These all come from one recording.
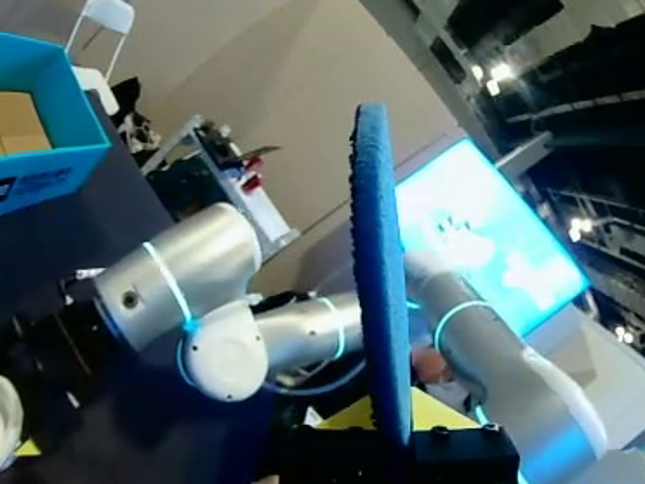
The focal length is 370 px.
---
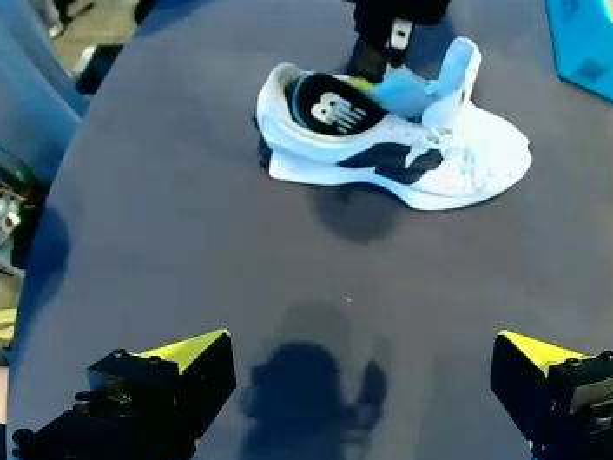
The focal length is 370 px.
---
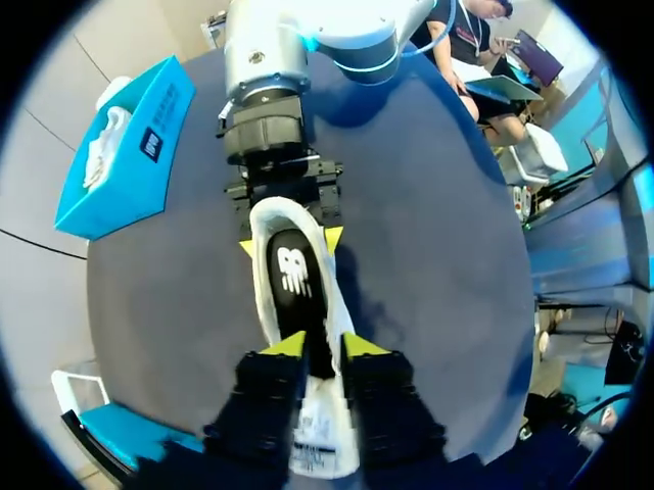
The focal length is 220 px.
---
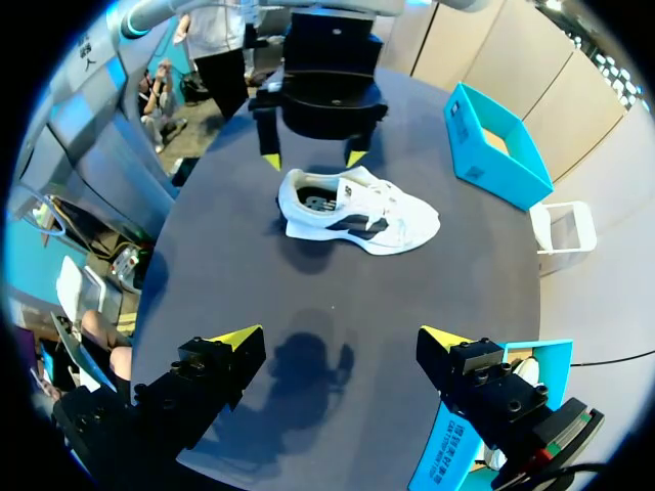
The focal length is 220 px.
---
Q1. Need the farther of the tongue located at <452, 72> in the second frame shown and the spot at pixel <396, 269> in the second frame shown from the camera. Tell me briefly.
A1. The spot at pixel <396, 269> in the second frame shown is further away.

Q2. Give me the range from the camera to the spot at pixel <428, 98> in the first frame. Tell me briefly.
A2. Approximately 2.08 m.

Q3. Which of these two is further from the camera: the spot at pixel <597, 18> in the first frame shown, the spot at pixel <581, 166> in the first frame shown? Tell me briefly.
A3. The more distant is the spot at pixel <581, 166> in the first frame shown.

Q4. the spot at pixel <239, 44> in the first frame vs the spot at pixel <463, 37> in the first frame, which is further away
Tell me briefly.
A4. The spot at pixel <463, 37> in the first frame is deeper.

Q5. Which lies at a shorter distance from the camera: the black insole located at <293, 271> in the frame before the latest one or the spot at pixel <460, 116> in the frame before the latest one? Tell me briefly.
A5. The black insole located at <293, 271> in the frame before the latest one sits closer.

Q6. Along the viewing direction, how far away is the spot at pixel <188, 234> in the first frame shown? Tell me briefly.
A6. I'd say 0.38 m.

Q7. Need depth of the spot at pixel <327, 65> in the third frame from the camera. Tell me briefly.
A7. It's about 0.37 m away.

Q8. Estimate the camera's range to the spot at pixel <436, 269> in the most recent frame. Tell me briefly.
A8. 0.40 m, roughly.

